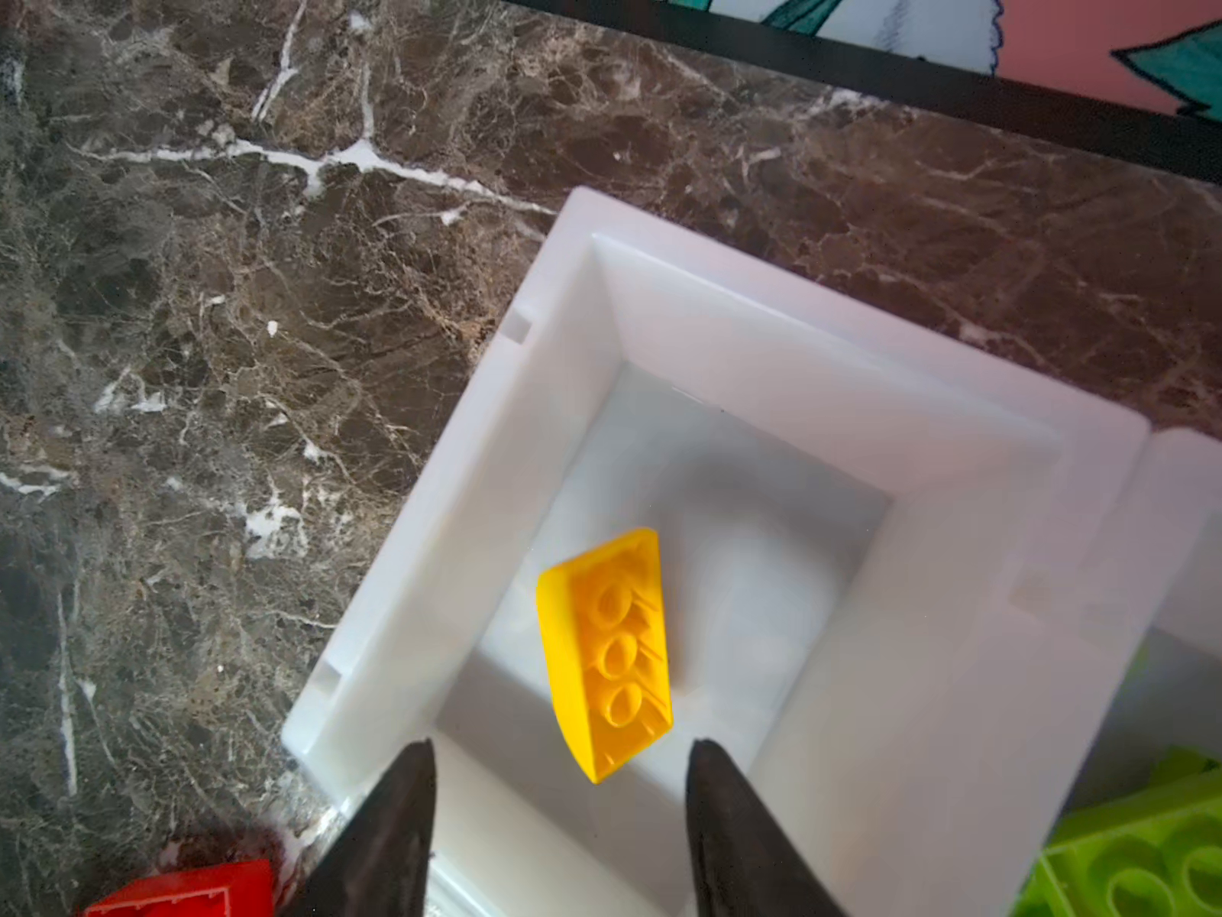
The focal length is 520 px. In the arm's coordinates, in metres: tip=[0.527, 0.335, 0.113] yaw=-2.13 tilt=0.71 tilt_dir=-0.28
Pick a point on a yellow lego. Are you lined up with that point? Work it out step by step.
Yellow lego: pixel (609, 650)
Going straight down, the gripper lands at: (598, 710)
Offset right in the image ≈ 0.003 m
Offset up in the image ≈ 0.015 m
Image right, in the arm's axes = (cos(yaw), sin(yaw)) = (cos(-2.13), sin(-2.13)) = (-0.531, -0.848)
Image up, in the arm's axes = (-sin(yaw), cos(yaw)) = (0.848, -0.531)
Move = offset right * image right + offset up * image up = 0.003 * (-0.531, -0.848) + 0.015 * (0.848, -0.531) = (0.011, -0.011) m
Goal = tip + move = (0.527, 0.335) + (0.011, -0.011) = (0.538, 0.324) m
Distance to move = sqrt(0.011^2 + (-0.011)^2) = 0.016 m
Lined up (within 0.02 m)? 0.016 < 0.02, so yes
